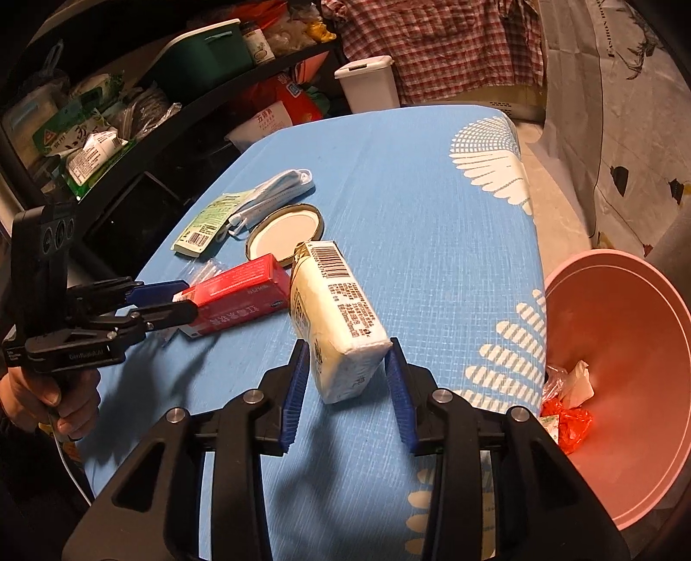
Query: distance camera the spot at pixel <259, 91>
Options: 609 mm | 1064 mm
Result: 609 mm
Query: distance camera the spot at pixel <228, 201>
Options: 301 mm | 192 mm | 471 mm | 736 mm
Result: 301 mm
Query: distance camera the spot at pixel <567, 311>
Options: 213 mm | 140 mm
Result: 213 mm
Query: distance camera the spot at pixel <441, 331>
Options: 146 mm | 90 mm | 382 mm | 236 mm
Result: 146 mm
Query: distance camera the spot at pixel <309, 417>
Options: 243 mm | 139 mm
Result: 139 mm
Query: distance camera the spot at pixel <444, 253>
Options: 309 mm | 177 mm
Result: 177 mm
